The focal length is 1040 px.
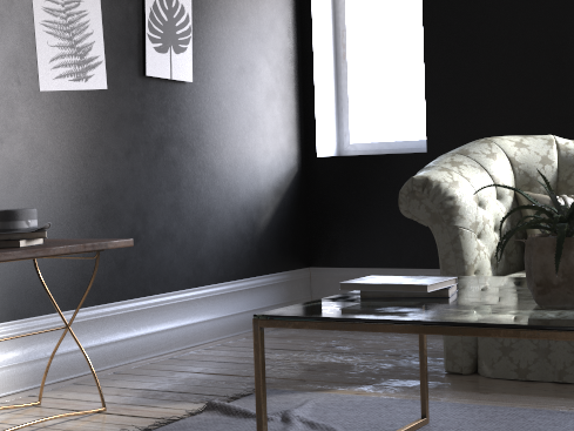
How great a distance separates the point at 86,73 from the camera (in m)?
5.41

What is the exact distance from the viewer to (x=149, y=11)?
5.80 metres

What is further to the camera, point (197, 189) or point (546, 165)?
point (197, 189)

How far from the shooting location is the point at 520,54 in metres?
6.28

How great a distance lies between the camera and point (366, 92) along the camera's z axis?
23.8 ft

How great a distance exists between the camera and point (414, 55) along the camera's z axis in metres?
7.04

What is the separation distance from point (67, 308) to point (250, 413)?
151 cm

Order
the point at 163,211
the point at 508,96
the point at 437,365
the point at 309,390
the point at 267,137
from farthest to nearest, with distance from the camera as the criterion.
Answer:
the point at 267,137 > the point at 508,96 > the point at 163,211 > the point at 437,365 > the point at 309,390

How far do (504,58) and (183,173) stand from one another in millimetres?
2082

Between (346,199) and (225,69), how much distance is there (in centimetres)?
124

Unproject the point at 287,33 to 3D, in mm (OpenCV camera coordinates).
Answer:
(3, -1216, 6981)

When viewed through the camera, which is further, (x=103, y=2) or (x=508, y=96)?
(x=508, y=96)

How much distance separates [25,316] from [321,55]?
3002 millimetres

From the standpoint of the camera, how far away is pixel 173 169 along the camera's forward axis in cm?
598

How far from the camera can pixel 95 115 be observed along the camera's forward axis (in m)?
5.46

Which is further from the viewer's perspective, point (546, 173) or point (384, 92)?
point (384, 92)

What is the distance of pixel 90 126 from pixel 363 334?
2017mm

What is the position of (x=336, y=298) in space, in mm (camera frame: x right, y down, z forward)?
(155, 260, 3256)

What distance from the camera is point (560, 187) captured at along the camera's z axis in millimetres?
5402

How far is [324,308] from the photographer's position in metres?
3.04

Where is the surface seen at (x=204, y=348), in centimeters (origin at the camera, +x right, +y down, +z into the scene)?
(-46, 75, 598)

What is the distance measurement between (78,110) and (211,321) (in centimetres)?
155

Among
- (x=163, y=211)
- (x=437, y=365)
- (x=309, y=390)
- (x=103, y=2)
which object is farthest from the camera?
(x=163, y=211)
